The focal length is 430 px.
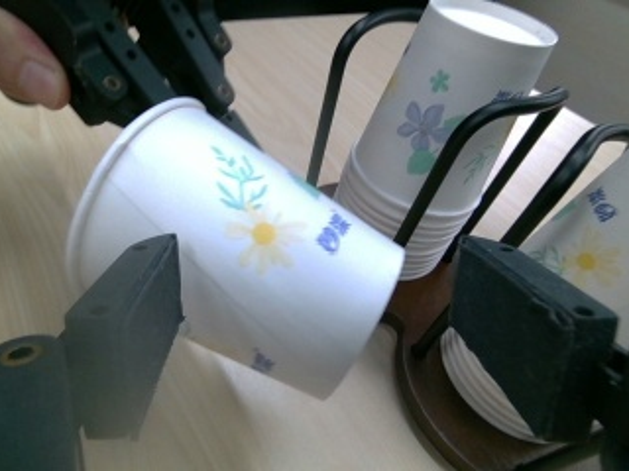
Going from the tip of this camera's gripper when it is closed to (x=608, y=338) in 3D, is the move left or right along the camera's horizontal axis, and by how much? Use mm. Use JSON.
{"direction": "right", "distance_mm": 46}

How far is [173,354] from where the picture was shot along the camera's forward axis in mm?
199

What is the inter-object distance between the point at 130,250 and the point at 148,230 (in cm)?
3.0

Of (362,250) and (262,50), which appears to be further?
(262,50)

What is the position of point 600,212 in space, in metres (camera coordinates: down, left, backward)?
(-0.007, -0.093, -0.147)

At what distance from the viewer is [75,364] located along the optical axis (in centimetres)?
6.0

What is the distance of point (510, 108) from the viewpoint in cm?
15.9

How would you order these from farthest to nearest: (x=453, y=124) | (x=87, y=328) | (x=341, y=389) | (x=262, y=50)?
(x=262, y=50), (x=341, y=389), (x=453, y=124), (x=87, y=328)

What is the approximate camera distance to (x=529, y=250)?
177 mm

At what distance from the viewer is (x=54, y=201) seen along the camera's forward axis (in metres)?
0.248

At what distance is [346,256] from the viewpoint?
0.115 meters

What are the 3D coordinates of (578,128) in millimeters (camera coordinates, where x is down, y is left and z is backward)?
(-114, -279, -475)

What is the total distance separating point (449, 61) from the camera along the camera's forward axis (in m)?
0.172

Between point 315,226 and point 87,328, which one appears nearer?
point 87,328

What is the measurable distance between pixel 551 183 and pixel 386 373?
0.396ft

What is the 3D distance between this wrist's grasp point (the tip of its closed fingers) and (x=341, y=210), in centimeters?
2.2

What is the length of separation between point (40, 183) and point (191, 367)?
0.161 m

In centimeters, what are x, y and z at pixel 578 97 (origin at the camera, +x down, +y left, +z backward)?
(-45.8, -86.8, -147.8)

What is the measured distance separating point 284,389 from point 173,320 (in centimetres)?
12.7

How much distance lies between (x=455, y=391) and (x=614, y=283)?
9.1 centimetres

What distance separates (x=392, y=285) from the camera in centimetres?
11.6

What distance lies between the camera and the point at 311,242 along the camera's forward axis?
11.4cm

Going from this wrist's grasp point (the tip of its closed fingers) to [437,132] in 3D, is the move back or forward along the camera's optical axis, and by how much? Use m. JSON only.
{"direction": "forward", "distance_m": 0.073}

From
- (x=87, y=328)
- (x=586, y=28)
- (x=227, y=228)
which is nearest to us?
(x=87, y=328)

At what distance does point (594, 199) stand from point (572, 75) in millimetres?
1607

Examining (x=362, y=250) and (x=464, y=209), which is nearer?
(x=362, y=250)

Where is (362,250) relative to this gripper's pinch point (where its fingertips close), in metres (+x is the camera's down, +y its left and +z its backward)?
(-0.002, -0.014, -0.005)
